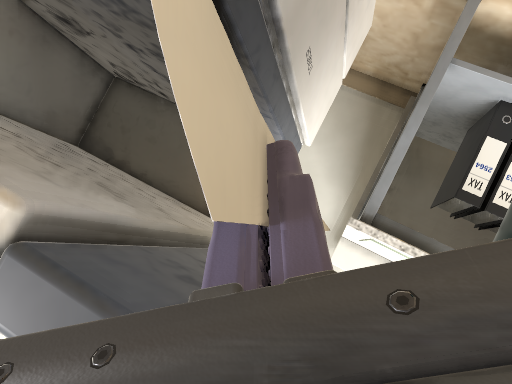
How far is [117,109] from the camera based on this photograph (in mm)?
823

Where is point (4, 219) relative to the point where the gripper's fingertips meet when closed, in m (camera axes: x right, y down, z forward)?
(-0.138, 0.025, 0.047)

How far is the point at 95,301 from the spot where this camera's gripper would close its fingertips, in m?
0.108

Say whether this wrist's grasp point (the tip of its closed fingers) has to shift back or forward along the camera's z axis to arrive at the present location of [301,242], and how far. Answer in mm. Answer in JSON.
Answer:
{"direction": "back", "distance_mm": 59}

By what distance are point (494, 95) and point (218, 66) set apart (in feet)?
4.004

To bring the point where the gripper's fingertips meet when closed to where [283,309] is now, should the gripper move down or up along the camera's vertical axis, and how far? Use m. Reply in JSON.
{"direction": "down", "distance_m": 0.030}

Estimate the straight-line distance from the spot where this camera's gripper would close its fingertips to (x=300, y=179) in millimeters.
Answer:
37

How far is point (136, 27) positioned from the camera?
0.444 metres

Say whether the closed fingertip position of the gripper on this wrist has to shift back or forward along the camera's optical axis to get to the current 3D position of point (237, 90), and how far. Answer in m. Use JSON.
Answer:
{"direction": "back", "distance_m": 0.033}

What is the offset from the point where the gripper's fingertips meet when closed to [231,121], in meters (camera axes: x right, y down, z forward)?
(-0.012, -0.009, -0.050)

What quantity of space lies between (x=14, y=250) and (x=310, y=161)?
5.436ft

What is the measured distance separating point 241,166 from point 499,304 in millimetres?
63

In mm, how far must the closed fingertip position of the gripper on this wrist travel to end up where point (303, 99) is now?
431

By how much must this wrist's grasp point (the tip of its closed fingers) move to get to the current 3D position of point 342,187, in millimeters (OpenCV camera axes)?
(395, -10, 1596)

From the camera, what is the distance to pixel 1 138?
0.382 m

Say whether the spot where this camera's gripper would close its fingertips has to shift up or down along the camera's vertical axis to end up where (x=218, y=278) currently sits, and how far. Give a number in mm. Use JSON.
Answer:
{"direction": "down", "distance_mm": 31}

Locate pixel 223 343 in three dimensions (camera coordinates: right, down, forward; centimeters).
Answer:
(-0.5, 2.4, 6.0)

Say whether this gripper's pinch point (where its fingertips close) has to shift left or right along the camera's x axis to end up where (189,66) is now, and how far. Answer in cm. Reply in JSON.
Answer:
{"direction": "left", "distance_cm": 2.0}

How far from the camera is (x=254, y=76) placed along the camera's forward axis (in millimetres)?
407

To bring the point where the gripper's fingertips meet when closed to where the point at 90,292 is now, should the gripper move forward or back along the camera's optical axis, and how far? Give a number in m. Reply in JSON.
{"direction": "forward", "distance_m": 0.033}
